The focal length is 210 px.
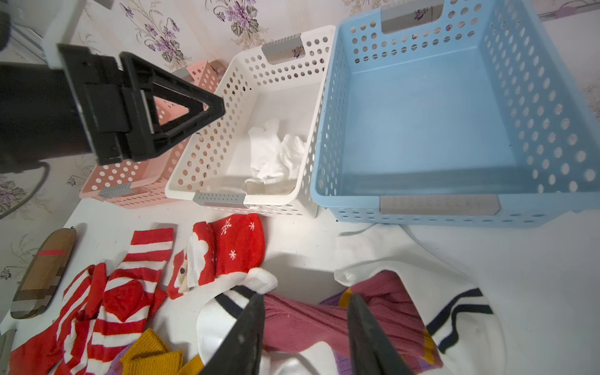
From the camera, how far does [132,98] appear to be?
0.143m

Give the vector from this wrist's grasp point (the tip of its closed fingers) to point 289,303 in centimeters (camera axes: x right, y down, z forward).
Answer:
(-1.2, 5.4, 10.5)

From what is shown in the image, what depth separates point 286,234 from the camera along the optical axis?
29.0cm

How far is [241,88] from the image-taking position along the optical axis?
428mm

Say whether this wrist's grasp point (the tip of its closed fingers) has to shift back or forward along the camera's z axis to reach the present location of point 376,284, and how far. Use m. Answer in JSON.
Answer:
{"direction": "forward", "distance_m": 0.098}

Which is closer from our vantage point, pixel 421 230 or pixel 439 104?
pixel 421 230

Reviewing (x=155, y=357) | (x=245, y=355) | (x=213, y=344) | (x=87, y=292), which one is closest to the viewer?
(x=245, y=355)

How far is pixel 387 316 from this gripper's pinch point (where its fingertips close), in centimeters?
11.0

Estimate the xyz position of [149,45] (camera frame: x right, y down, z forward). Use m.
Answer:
(-0.361, -0.309, 0.495)

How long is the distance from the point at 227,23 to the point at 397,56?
336mm

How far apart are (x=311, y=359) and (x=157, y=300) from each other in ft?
0.784

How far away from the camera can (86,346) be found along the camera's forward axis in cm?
30.6

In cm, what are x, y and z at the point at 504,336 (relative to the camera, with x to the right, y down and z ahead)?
(16.9, 11.7, 17.6)

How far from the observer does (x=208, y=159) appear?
35.6 centimetres

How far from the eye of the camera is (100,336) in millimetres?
287

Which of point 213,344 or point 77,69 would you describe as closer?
point 77,69

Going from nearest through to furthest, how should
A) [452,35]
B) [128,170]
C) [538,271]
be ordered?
1. [538,271]
2. [452,35]
3. [128,170]

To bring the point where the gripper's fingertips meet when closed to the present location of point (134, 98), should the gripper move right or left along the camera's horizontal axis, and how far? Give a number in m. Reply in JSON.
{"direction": "left", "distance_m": 0.115}

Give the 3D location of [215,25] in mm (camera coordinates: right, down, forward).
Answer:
(-178, -309, 432)

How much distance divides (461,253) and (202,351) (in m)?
0.293

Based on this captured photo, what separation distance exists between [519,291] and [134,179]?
0.641 metres

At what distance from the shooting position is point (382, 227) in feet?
0.778

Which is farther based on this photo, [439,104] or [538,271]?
[439,104]

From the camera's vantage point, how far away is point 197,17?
0.427 metres

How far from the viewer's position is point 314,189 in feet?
0.673

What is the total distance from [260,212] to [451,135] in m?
0.268

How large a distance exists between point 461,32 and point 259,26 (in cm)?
34.8
